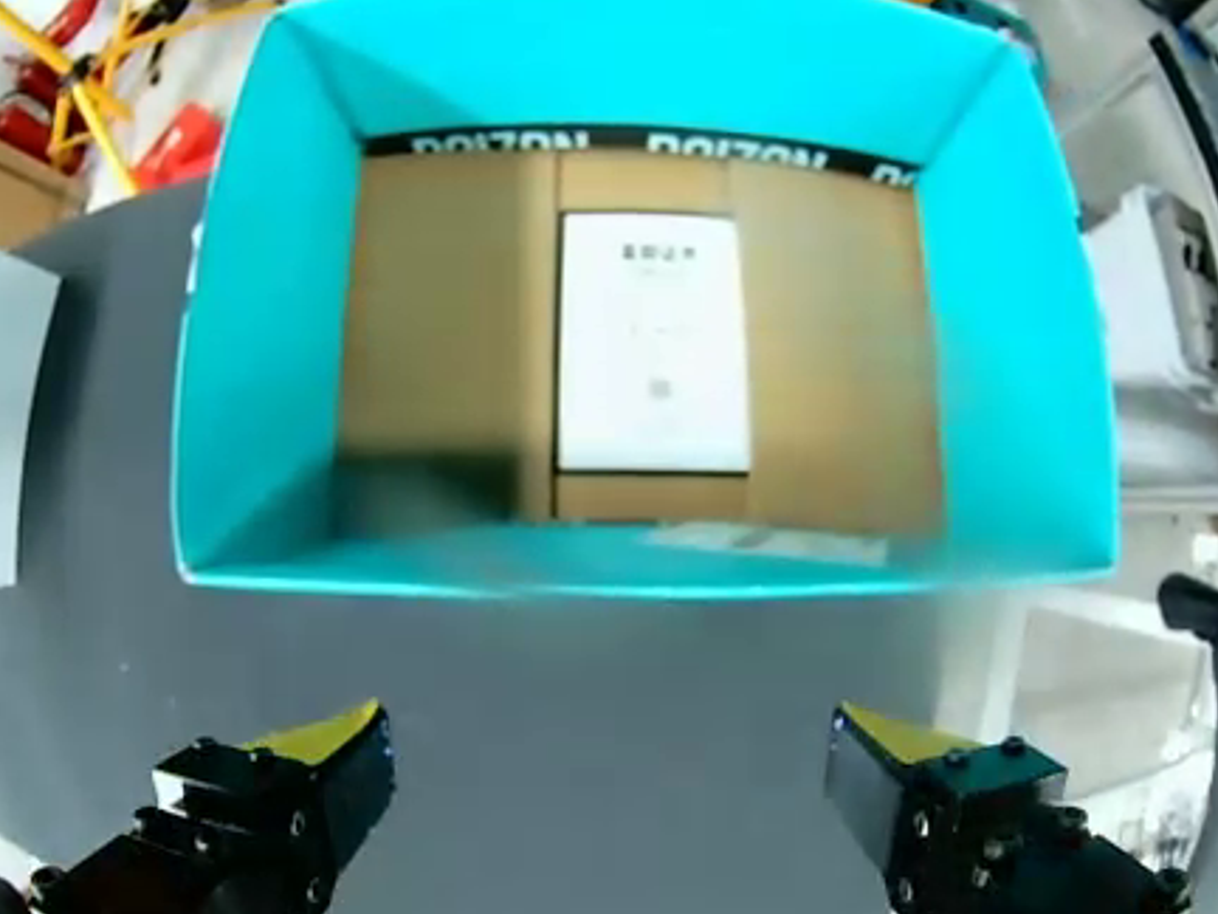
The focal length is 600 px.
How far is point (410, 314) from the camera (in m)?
0.344
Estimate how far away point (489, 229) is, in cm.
34.4
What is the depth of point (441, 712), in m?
0.348
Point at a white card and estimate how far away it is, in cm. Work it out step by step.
Position in the image: (649, 342)
Endpoints: (559, 342), (745, 342)
Span in pixels = 745 - 559 = 186 px
Physical span ≈ 11.2 cm
Depth = focal length · physical span / span in pixels = 600 · 11.2 / 186 = 36.1 cm
